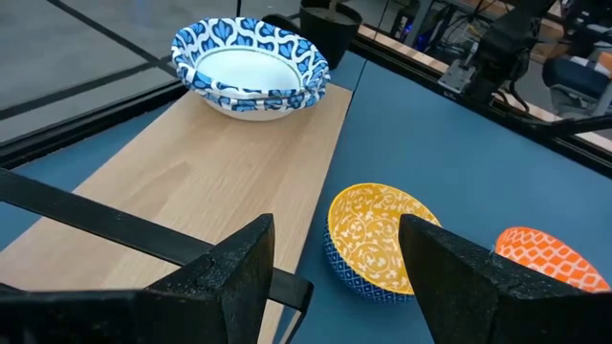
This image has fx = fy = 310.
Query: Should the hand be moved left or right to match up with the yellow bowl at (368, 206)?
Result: right
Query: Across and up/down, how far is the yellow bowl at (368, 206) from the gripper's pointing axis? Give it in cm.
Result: right: 5.5, then down: 9.3
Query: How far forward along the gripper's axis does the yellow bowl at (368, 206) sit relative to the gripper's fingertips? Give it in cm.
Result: 21.2
